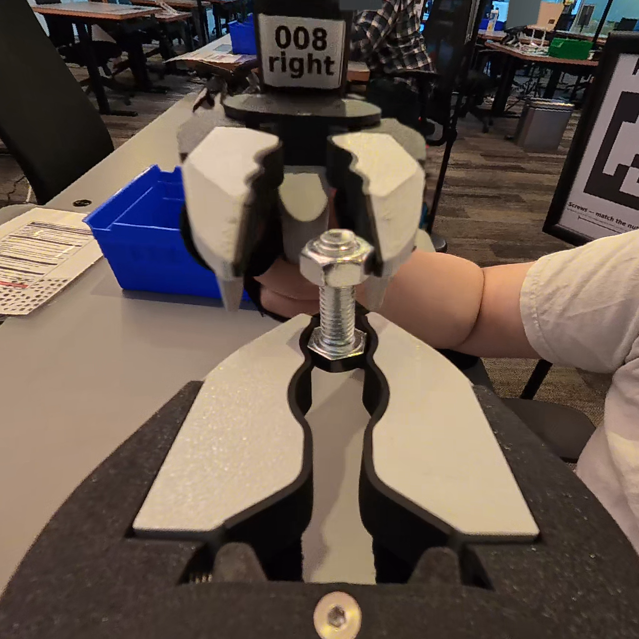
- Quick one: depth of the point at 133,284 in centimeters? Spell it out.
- Fifty-five centimetres.
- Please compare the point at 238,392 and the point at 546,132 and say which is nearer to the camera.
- The point at 238,392.
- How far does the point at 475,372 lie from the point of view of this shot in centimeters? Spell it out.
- Forty-six centimetres.
